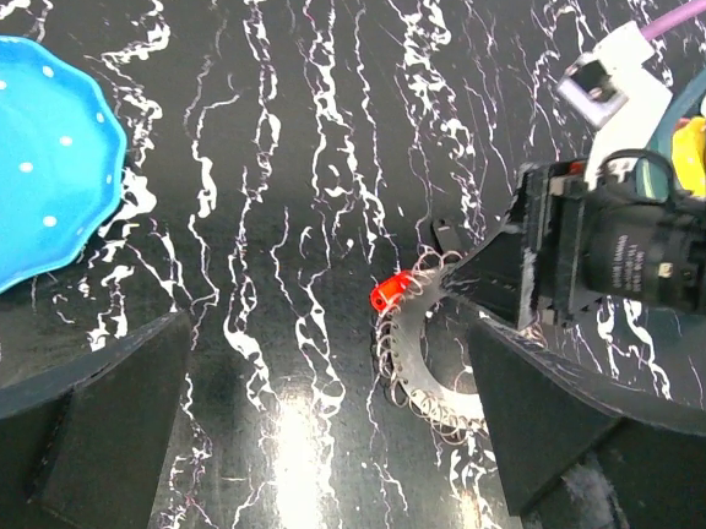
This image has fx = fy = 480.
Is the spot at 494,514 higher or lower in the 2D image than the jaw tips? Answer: lower
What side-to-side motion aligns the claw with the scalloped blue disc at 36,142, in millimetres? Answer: left 220 mm
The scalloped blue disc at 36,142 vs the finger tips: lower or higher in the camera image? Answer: higher
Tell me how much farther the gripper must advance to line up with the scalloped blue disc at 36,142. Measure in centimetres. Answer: 20.5 cm
